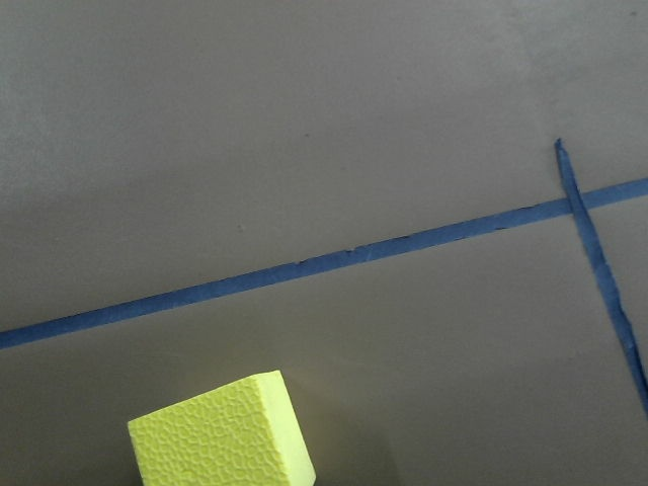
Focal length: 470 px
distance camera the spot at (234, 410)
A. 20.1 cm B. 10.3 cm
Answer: A. 20.1 cm
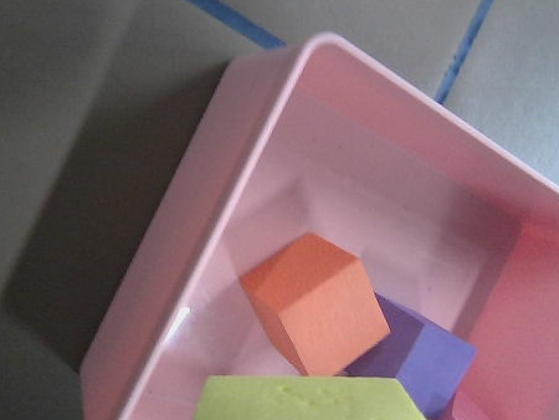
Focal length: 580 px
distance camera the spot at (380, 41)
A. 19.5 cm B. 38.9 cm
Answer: B. 38.9 cm
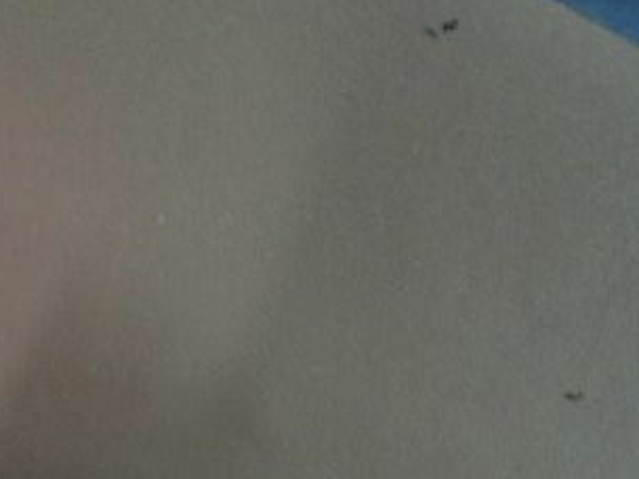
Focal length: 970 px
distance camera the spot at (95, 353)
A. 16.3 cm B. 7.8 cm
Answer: A. 16.3 cm
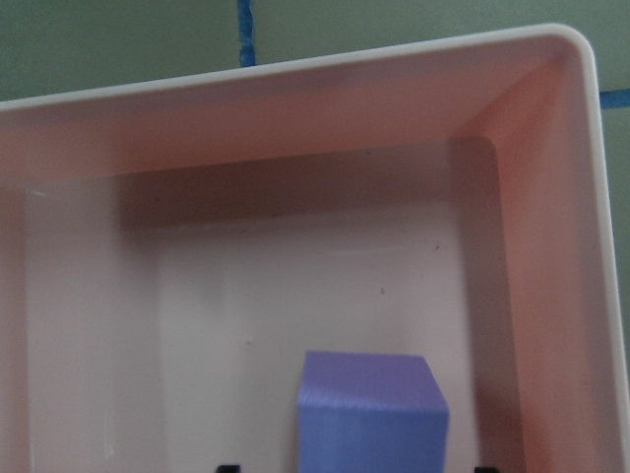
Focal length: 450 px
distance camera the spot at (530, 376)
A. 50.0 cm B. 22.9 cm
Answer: B. 22.9 cm
